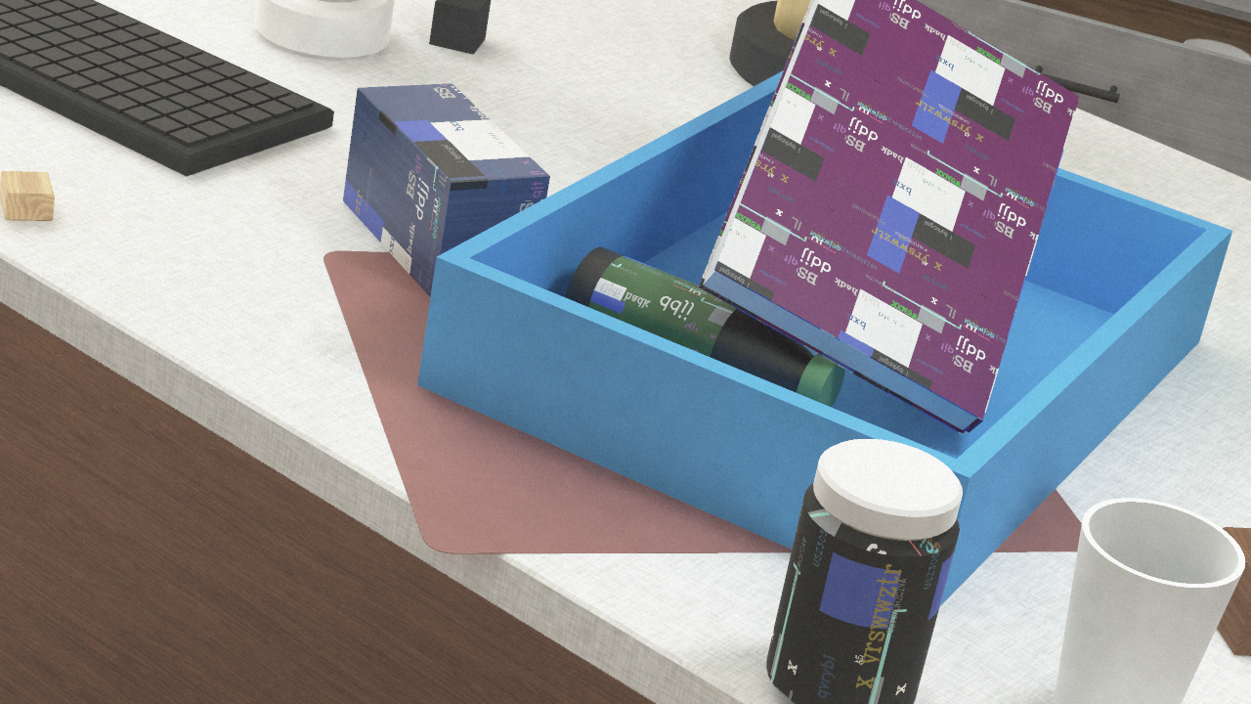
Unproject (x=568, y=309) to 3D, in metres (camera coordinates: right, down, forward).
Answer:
(-0.028, -0.021, 1.305)

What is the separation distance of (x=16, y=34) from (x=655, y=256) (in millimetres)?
438

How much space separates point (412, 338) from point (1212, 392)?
468 mm

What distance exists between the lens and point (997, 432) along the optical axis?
4.148 ft

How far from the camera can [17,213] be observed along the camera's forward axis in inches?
57.32

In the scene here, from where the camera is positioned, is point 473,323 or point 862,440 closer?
point 862,440

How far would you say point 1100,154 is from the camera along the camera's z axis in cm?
182.7

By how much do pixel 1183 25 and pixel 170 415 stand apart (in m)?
1.351

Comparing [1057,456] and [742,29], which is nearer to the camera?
[1057,456]

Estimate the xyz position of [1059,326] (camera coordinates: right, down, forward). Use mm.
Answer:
(258, -15, 1556)

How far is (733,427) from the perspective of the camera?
127.6 cm

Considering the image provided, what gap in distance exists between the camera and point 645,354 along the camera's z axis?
128.8cm

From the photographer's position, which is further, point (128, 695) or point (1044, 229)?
point (128, 695)

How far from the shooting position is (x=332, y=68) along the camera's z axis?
1.731m

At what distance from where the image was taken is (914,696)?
1.166 meters

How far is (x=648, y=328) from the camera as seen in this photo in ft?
4.578

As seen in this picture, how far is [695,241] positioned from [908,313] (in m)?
0.227
